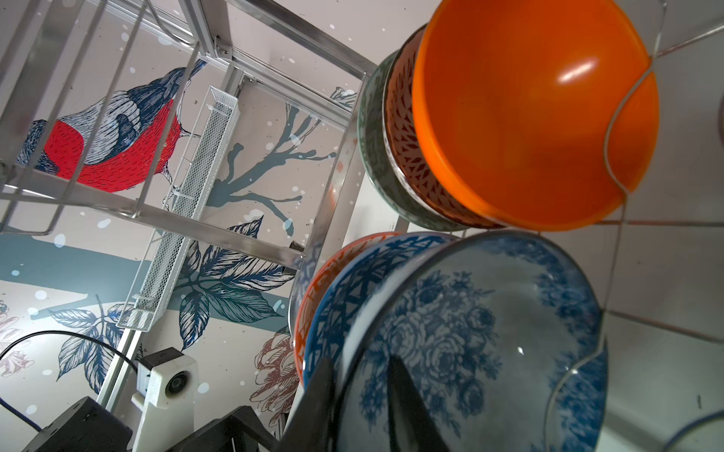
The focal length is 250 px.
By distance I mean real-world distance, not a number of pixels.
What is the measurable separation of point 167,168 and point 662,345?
74.0 cm

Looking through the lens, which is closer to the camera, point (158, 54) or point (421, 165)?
point (421, 165)

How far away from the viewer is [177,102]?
551mm

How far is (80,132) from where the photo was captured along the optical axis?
1.672ft

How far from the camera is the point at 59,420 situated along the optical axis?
0.237 metres

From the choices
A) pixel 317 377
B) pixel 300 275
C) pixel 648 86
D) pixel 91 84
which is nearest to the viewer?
pixel 317 377

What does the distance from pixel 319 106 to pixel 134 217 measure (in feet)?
1.857

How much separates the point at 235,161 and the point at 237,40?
0.238 meters

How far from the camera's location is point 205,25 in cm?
46.0

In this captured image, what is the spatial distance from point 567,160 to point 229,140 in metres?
0.604

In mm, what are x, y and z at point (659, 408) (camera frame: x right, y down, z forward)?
(138, 81, 117)

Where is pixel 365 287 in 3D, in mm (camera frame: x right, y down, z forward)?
(2, 28, 116)

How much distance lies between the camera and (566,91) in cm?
12.9

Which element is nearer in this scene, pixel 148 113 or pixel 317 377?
pixel 317 377

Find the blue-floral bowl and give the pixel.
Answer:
(470, 344)

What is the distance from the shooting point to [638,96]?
0.117 meters

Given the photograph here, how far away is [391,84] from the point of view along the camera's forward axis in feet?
0.437

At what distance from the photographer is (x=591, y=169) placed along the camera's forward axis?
0.399 feet
